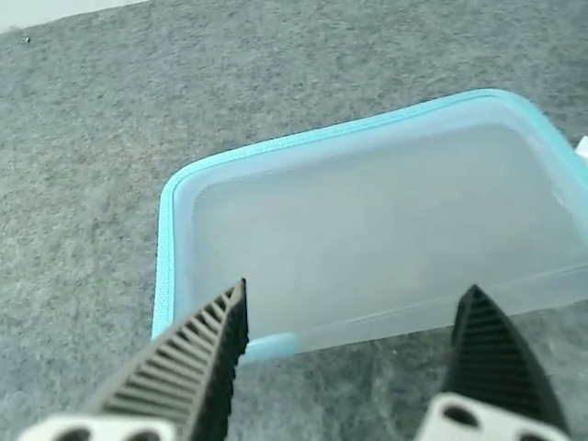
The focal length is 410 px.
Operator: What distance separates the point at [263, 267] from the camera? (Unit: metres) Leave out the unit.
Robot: 0.209
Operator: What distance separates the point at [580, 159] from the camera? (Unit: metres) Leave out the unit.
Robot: 0.200
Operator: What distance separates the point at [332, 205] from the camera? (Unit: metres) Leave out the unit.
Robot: 0.214
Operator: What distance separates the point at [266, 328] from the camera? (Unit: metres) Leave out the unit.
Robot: 0.197
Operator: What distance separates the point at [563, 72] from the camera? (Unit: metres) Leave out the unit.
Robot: 0.251
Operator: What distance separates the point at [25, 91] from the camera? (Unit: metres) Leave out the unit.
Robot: 0.327
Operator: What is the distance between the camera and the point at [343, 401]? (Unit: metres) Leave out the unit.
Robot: 0.177
